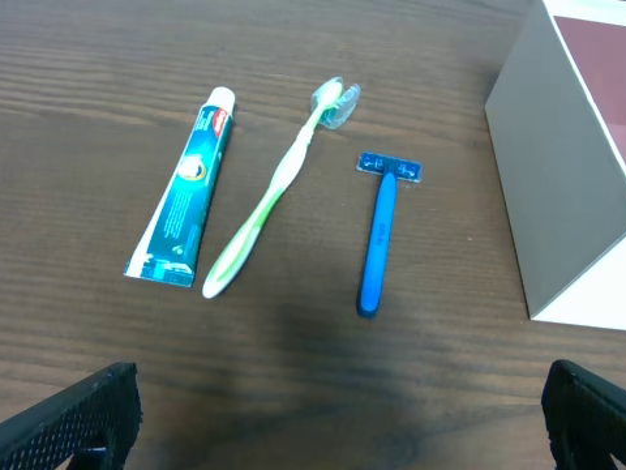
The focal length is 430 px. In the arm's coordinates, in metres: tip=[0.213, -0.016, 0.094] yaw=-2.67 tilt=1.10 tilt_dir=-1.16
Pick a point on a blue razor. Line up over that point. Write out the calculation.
Blue razor: at (397, 169)
Spot straight below the gripper: (301, 464)
Gap right in the picture ≈ 0.053 m
Gap up in the picture ≈ 0.173 m
Picture right, in the arm's axes = (cos(yaw), sin(yaw)) = (cos(-2.67), sin(-2.67)) = (-0.891, -0.454)
Picture up, in the arm's axes = (-sin(yaw), cos(yaw)) = (0.454, -0.891)
Move = gap right × picture right + gap up × picture up = 0.053 × (-0.891, -0.454) + 0.173 × (0.454, -0.891) = (0.031, -0.178) m
New position = tip + move = (0.213, -0.016) + (0.031, -0.178) = (0.244, -0.194) m
Length of the move = √(0.031² + (-0.178)²) = 0.181 m
Lined up already (within 0.02 m)? 0.181 ≥ 0.02, so no
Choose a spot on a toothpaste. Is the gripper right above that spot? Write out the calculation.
Toothpaste: at (164, 259)
Spot straight below the gripper: (301, 464)
Gap right in the picture ≈ -0.076 m
Gap up in the picture ≈ 0.090 m
Picture right, in the arm's axes = (cos(yaw), sin(yaw)) = (cos(-2.67), sin(-2.67)) = (-0.891, -0.454)
Picture up, in the arm's axes = (-sin(yaw), cos(yaw)) = (0.454, -0.891)
Move = gap right × picture right + gap up × picture up = -0.076 × (-0.891, -0.454) + 0.090 × (0.454, -0.891) = (0.109, -0.046) m
New position = tip + move = (0.213, -0.016) + (0.109, -0.046) = (0.322, -0.062) m
Length of the move = √(0.109² + (-0.046)²) = 0.118 m
Lined up (within 0.02 m)? 0.118 ≥ 0.02, so no
